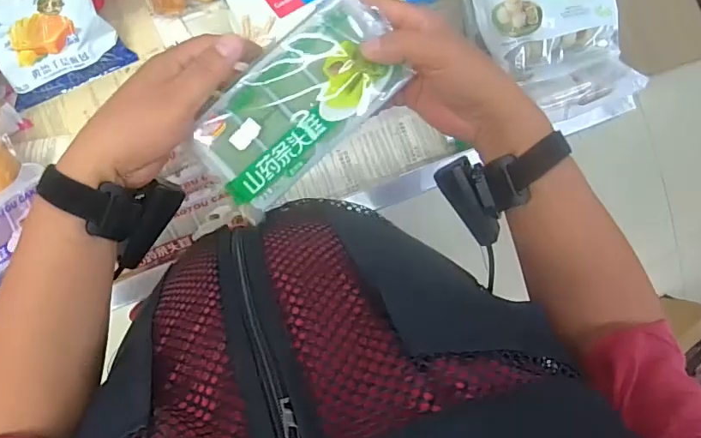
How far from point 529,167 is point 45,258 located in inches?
12.95

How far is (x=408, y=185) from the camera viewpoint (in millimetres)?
597

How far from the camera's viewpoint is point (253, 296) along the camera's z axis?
0.922ft

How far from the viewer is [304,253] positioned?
0.314m

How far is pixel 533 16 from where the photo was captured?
1.748 feet

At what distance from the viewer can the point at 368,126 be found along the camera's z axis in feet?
1.988

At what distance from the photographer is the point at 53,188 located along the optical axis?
296 millimetres

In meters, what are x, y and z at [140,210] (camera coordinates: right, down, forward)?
(-0.147, -0.007, 0.351)

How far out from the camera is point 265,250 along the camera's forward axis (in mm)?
320

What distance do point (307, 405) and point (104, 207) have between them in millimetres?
185

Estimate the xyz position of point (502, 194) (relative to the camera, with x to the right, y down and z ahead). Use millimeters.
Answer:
(112, -19, 376)

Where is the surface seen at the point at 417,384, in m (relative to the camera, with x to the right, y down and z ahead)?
(0.032, 0.070, 0.222)

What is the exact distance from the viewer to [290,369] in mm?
236

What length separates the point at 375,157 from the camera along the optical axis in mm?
608
